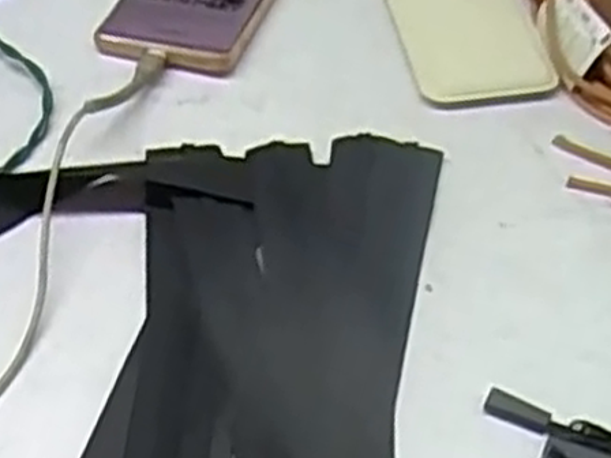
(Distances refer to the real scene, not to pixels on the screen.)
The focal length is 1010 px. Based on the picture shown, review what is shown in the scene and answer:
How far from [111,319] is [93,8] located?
0.683ft

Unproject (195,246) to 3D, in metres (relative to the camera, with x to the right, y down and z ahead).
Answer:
(-0.047, 0.007, 0.431)

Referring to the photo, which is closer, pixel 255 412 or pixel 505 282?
pixel 255 412

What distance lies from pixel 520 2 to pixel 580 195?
0.136 meters

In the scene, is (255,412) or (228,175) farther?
(228,175)

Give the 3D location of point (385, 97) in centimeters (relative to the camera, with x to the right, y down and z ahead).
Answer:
(3.9, -6.4, 50.2)

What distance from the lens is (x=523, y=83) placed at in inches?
19.96

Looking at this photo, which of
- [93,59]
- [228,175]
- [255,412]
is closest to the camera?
[255,412]

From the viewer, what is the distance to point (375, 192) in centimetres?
45.8

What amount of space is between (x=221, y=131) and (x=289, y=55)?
68 millimetres

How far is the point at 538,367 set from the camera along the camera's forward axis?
1.329ft

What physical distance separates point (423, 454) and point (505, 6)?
10.57 inches

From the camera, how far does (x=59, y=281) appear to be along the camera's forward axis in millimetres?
421

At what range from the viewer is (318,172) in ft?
1.527

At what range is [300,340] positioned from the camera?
1.320 ft

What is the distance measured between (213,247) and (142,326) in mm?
49

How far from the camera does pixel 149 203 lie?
450mm

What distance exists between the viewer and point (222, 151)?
47.5cm

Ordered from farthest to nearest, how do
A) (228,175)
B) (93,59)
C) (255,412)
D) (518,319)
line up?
(93,59) > (228,175) > (518,319) > (255,412)

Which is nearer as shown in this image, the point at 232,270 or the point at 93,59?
the point at 232,270

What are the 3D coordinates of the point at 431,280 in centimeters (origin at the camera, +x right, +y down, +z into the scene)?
(5.3, 2.2, 43.0)

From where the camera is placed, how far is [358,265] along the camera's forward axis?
0.431m

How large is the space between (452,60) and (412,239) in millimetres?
117
